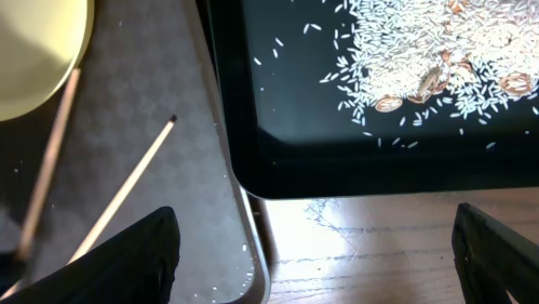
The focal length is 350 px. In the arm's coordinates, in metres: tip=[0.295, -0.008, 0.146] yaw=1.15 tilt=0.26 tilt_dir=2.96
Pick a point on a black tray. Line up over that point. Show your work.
Black tray: pixel (304, 153)
Where the gripper would land: (323, 118)
Offset right in the picture ≈ -0.014 m
Offset up in the picture ≈ -0.026 m
Picture right, in the arm's axes = (cos(yaw), sin(yaw)) = (cos(1.15), sin(1.15)) = (0.408, 0.913)
Picture up, in the arm's axes = (-sin(yaw), cos(yaw)) = (-0.913, 0.408)
Move = offset right × picture right + offset up × picture up = -0.014 × (0.408, 0.913) + (-0.026) × (-0.913, 0.408) = (0.018, -0.023) m
Target = tip + move = (0.295, -0.008) + (0.018, -0.023) = (0.313, -0.031) m
Distance to move = √(0.018² + (-0.023)²) = 0.029 m
Lined up to begin with (within 0.02 m)? 0.029 ≥ 0.02, so no
